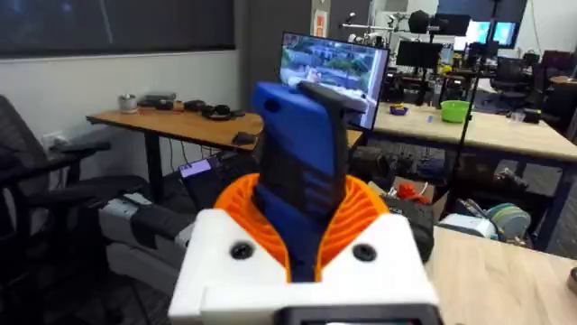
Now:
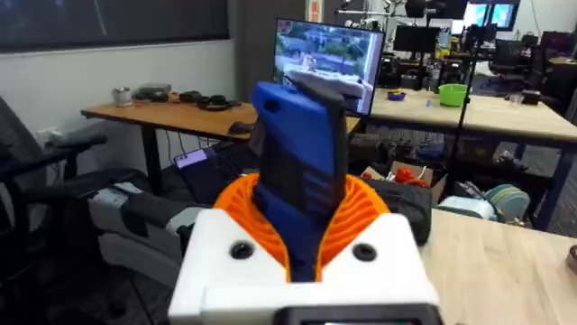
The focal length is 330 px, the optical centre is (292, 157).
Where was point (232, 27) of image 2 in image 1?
[237, 38]
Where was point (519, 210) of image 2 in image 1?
[520, 230]
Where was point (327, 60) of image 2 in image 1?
[332, 75]
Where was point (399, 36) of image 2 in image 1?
[402, 51]
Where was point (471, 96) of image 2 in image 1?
[472, 113]
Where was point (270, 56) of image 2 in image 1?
[274, 68]
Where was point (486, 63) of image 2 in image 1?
[488, 80]
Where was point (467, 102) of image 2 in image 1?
[469, 119]
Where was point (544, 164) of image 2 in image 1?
[545, 183]
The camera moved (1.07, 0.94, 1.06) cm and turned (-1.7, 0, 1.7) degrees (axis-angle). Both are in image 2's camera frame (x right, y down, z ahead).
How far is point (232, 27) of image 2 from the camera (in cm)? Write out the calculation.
Same point in image 1: (237, 38)
Lens distortion: small
Corrected for the turn = (237, 38) rotated by (1.7, 0, -1.7) degrees = (233, 29)
Parallax in y = 29 − 27 = 2 px, too small to triangulate
Estimated depth ≈ 340.8 cm
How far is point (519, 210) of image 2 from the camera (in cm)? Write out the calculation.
Same point in image 1: (520, 230)
Lens distortion: small
Corrected for the turn = (520, 230) rotated by (1.7, 0, -1.7) degrees = (521, 213)
Parallax in y = 213 − 210 = 3 px, too small to triangulate
Estimated depth ≈ 100.1 cm
